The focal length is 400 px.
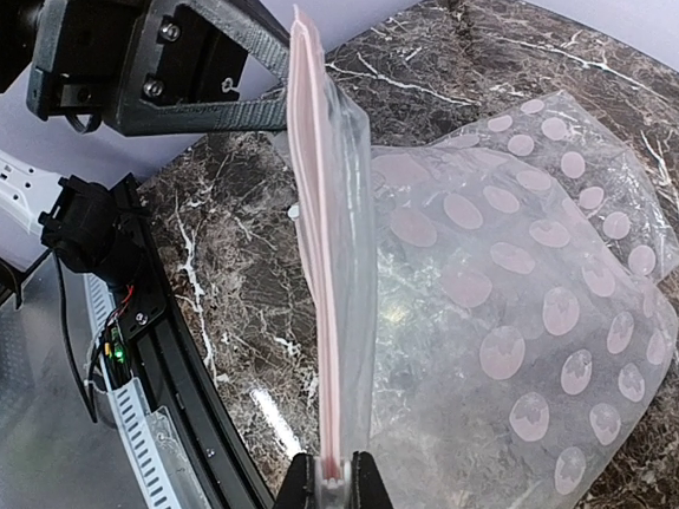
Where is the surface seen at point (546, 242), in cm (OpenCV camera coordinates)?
(17.9, -1.1, 32.0)

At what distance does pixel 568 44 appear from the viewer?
18.43 inches

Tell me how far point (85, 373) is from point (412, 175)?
0.440m

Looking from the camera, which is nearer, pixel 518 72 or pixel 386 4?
pixel 518 72

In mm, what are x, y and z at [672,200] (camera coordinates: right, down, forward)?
(338, -57, 312)

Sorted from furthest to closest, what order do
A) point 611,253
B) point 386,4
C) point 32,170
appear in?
point 386,4 > point 32,170 > point 611,253

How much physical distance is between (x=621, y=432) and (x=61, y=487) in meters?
0.570

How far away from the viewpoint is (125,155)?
1.903ft

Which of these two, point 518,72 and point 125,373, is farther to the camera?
point 518,72

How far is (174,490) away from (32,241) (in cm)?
50.4

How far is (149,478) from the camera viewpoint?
0.323 metres

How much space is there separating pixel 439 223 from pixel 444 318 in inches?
3.23

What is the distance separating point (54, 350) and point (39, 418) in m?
0.099

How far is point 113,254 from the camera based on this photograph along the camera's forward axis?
1.359 ft

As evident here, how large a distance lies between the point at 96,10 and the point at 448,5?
2.196ft

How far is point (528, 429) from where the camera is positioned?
26.4cm

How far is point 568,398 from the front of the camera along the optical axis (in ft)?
0.871

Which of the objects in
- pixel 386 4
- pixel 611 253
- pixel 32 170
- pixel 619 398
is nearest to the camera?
pixel 619 398

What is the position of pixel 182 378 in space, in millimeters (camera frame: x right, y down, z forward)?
(-158, 124, 374)

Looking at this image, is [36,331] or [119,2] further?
[36,331]

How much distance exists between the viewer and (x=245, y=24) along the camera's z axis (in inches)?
4.39

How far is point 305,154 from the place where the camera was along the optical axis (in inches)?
3.77

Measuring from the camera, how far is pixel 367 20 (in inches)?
25.11
